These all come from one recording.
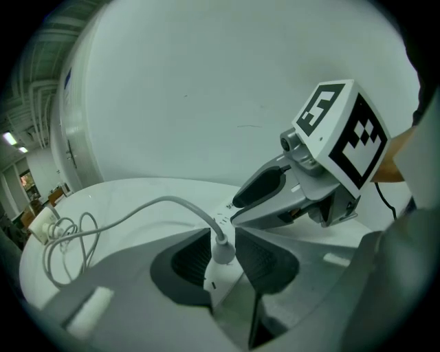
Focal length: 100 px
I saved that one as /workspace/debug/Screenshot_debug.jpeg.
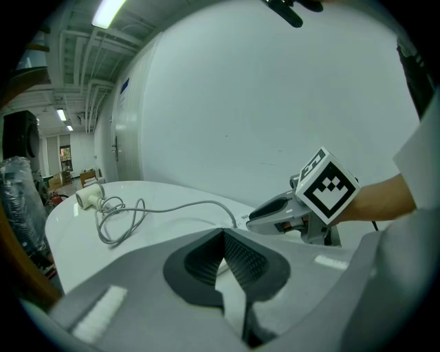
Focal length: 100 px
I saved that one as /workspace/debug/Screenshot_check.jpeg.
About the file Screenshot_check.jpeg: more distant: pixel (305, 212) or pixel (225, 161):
pixel (225, 161)
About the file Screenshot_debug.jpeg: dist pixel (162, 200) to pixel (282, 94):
39.6 cm
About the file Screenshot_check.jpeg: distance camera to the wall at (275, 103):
28.4 cm
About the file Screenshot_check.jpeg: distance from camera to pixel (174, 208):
31.7 cm
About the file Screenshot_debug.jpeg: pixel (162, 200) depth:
23.2 cm
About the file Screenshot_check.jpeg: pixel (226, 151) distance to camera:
39.4 cm
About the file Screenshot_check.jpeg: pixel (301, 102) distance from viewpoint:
24.7 cm
